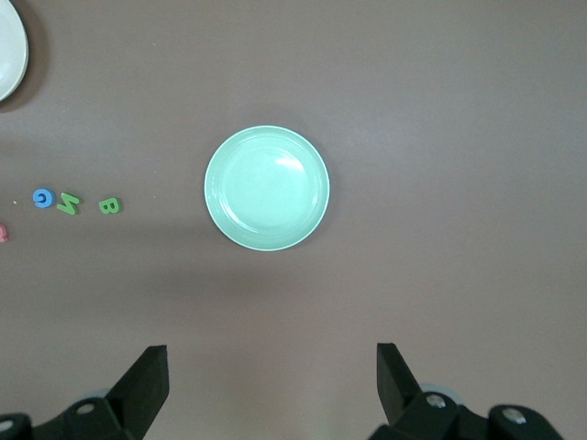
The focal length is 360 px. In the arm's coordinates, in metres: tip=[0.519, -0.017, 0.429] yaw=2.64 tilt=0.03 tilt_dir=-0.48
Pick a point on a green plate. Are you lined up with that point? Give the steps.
Green plate: at (266, 189)
Going straight down, the gripper lands at: (294, 227)
Error right in the picture ≈ -0.045 m
Error up in the picture ≈ 0.064 m
Picture right, in the arm's axes = (cos(yaw), sin(yaw)) = (cos(2.64), sin(2.64)) = (-0.877, 0.481)
Picture up, in the arm's axes = (-sin(yaw), cos(yaw)) = (-0.481, -0.877)
Move = error right × picture right + error up × picture up = -0.045 × (-0.877, 0.481) + 0.064 × (-0.481, -0.877) = (0.009, -0.078) m
New position = tip + move = (0.519, -0.017) + (0.009, -0.078) = (0.528, -0.095) m
Distance to move = √(0.009² + (-0.078)²) = 0.079 m
Lined up (within 0.02 m)? 0.079 ≥ 0.02, so no
